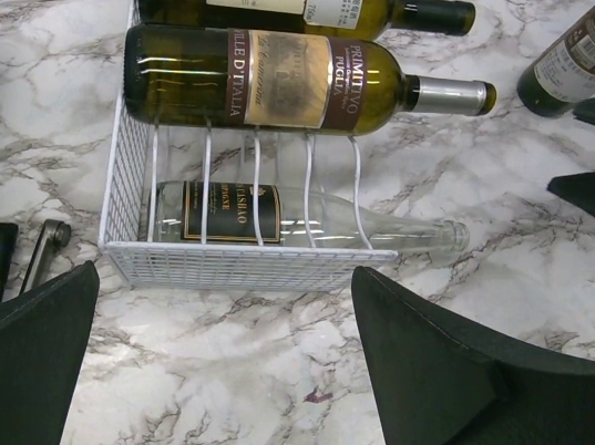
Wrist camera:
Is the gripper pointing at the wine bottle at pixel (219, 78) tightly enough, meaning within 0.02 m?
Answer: No
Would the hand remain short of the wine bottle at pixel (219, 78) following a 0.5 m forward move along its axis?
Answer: No
